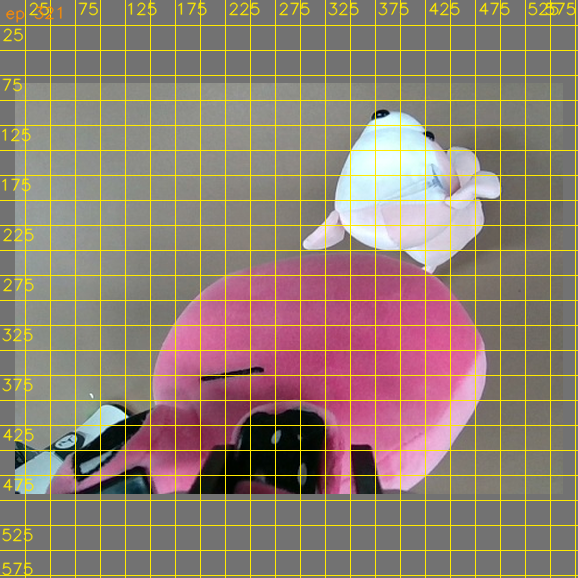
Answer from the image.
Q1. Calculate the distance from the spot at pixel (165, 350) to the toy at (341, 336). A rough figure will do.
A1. About 9 centimeters.

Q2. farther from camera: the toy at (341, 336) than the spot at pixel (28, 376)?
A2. No.

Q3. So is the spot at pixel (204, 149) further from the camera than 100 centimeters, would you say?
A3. No.

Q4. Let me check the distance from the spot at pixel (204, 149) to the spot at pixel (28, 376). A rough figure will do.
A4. About 83 centimeters.

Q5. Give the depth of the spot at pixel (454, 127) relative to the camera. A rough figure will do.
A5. About 46 centimeters.

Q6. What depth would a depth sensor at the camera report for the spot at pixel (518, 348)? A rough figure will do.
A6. About 49 centimeters.

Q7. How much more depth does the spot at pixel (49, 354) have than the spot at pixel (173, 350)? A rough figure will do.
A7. About 83 centimeters.

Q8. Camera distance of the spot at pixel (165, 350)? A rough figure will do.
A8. About 22 centimeters.

